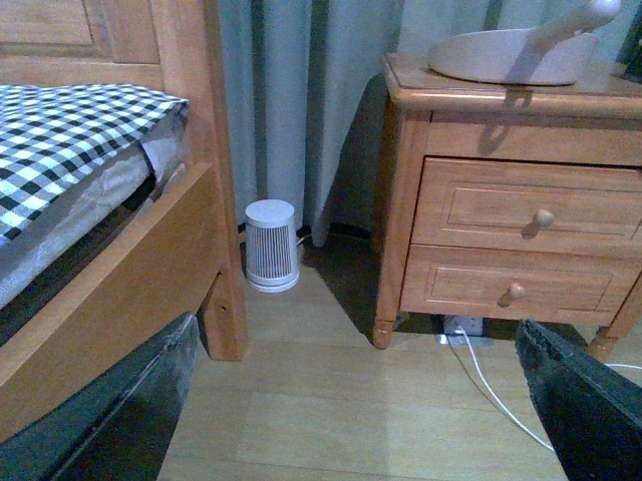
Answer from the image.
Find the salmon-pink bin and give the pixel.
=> Not visible.
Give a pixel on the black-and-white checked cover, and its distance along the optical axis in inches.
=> (x=70, y=131), 12.7 inches
